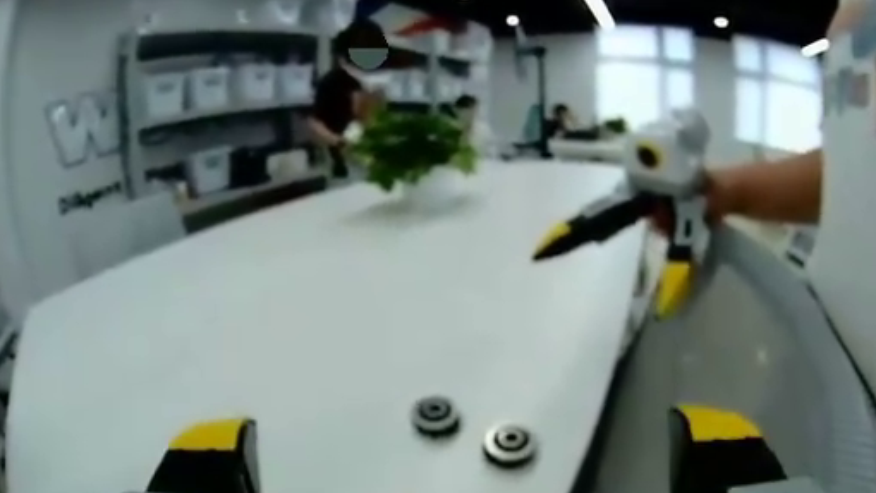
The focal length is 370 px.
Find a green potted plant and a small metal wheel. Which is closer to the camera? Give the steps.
Green potted plant: at (411, 150), depth ~ 92.7 cm
Small metal wheel: at (509, 445), depth ~ 26.3 cm
Comparison: 26.3 < 92.7
Closer: small metal wheel
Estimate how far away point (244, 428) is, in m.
0.084
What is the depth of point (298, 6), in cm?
209.3
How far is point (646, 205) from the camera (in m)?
0.322
